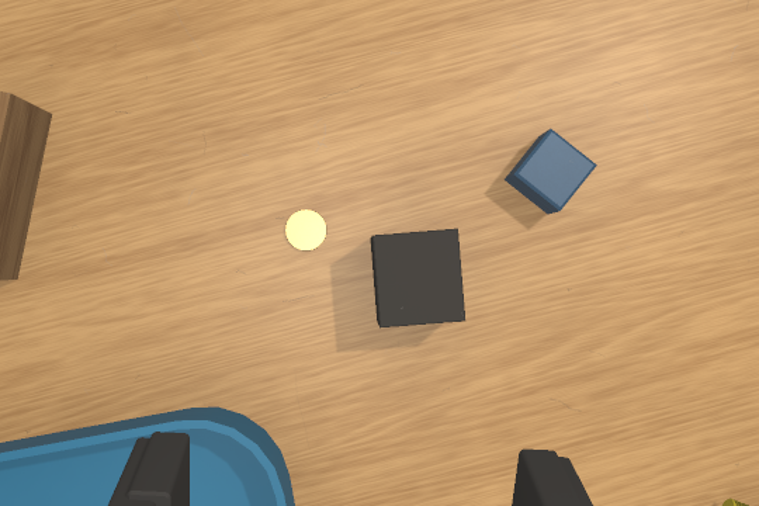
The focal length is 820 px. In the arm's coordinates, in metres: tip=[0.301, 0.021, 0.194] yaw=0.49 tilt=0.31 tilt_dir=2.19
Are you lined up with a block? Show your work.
Block: at (418, 279)
Spot straight below the gripper: (352, 363)
Error right in the picture: about 0.024 m
Error up in the picture: about 0.041 m
Picture right, in the arm's axes = (cos(yaw), sin(yaw)) = (cos(0.49), sin(0.49)) = (0.882, 0.471)
Picture up, in the arm's axes = (-sin(yaw), cos(yaw)) = (-0.471, 0.882)
Move = error right * picture right + error up * picture up = 0.024 * (0.882, 0.471) + 0.041 * (-0.471, 0.882) = (0.002, 0.047) m
New position = tip + move = (0.301, 0.021) + (0.002, 0.047) = (0.303, 0.068) m
Length of the move = sqrt(0.002^2 + 0.047^2) = 0.047 m
Lined up (within 0.02 m)? 0.047 >= 0.02, so no
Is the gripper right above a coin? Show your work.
Coin: at (305, 229)
Spot straight below the gripper: (352, 363)
Error right in the picture: about -0.024 m
Error up in the picture: about 0.061 m
Picture right, in the arm's axes = (cos(yaw), sin(yaw)) = (cos(0.49), sin(0.49)) = (0.882, 0.471)
Picture up, in the arm's axes = (-sin(yaw), cos(yaw)) = (-0.471, 0.882)
Move = error right * picture right + error up * picture up = -0.024 * (0.882, 0.471) + 0.061 * (-0.471, 0.882) = (-0.050, 0.042) m
New position = tip + move = (0.301, 0.021) + (-0.050, 0.042) = (0.251, 0.063) m
Length of the move = sqrt((-0.050)^2 + 0.042^2) = 0.065 m
Lined up (within 0.02 m)? 0.065 >= 0.02, so no
